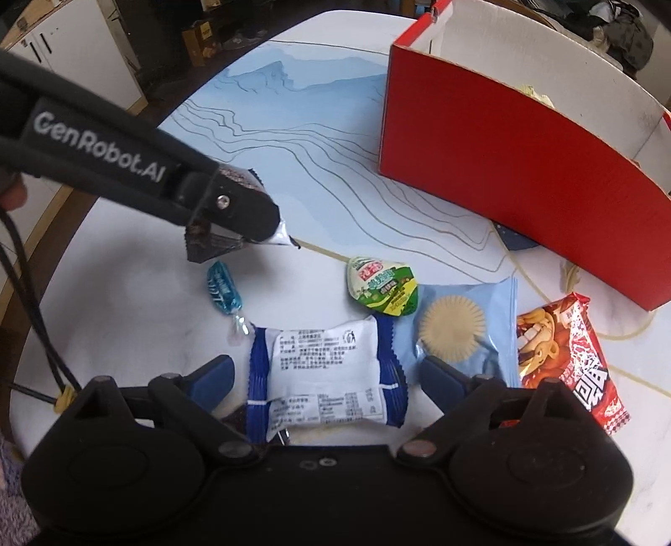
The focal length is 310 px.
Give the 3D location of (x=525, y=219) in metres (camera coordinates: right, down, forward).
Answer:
(0.137, -0.046, 0.186)

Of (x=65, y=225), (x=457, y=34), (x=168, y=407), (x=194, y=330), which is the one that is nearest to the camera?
(x=168, y=407)

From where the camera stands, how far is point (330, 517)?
0.040 metres

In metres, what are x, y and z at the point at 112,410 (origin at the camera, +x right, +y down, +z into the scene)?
(-0.056, 0.032, 0.061)

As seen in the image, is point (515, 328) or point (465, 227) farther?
point (465, 227)

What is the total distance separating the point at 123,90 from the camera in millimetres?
1294

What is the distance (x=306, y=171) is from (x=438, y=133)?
107mm

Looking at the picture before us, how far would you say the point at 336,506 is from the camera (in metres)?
0.042

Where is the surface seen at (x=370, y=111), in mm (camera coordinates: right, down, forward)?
(38, -162, 258)

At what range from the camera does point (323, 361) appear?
14.0 cm

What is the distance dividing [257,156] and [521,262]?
22.1 cm

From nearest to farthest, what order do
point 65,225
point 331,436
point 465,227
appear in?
point 331,436 < point 465,227 < point 65,225

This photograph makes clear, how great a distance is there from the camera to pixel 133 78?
131.4 cm

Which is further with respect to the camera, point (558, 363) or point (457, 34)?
point (457, 34)

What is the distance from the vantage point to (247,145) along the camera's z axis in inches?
9.66

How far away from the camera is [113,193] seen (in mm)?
52

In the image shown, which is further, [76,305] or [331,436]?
[76,305]

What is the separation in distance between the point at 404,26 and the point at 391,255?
42.5 centimetres

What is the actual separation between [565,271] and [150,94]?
2.265 meters

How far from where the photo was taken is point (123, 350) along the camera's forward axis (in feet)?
0.585

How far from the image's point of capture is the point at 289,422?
126 millimetres

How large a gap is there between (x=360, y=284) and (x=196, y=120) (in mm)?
247

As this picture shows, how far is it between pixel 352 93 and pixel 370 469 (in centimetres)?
31.5
